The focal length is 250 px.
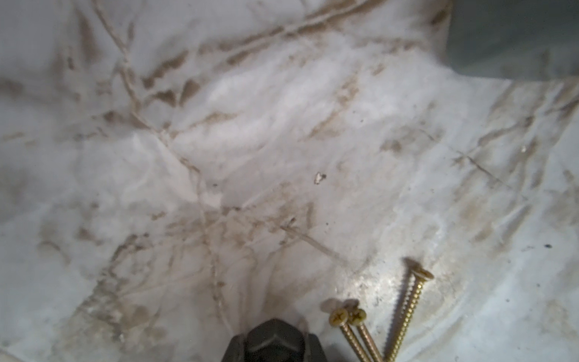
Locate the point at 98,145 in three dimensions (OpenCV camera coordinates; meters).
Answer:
(-0.063, -0.011, 0.083)

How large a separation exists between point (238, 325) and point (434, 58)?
4.23 inches

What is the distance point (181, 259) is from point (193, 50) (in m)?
0.064

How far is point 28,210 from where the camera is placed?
0.083 meters

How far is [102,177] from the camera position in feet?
0.274

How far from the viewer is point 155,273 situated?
8.8cm

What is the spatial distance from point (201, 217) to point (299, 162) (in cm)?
3.8

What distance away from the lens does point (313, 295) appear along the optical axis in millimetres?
92

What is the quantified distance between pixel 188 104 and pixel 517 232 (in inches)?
4.74

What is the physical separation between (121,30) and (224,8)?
0.105 feet

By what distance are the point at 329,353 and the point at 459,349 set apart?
0.051m

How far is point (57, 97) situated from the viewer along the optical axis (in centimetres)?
8.0

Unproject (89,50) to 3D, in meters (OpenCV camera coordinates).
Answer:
(-0.062, -0.037, 0.080)

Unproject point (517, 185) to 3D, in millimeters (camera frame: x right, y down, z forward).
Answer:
(78, 2, 92)

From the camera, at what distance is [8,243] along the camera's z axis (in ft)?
0.275

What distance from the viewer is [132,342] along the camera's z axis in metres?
0.090

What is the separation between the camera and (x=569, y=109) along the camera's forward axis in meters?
0.090

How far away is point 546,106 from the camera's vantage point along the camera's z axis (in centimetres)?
9.0
